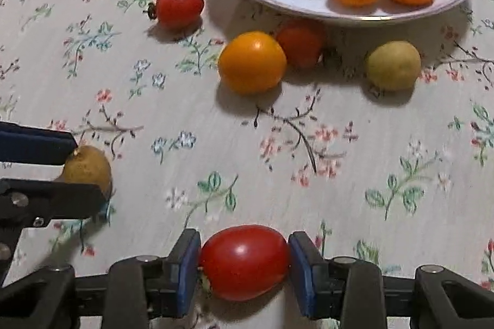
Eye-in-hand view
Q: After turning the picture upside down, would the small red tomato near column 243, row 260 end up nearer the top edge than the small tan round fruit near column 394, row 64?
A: yes
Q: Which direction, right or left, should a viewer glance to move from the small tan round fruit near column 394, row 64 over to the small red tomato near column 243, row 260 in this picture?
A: left
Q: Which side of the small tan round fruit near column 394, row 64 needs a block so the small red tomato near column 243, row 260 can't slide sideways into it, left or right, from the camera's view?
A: left
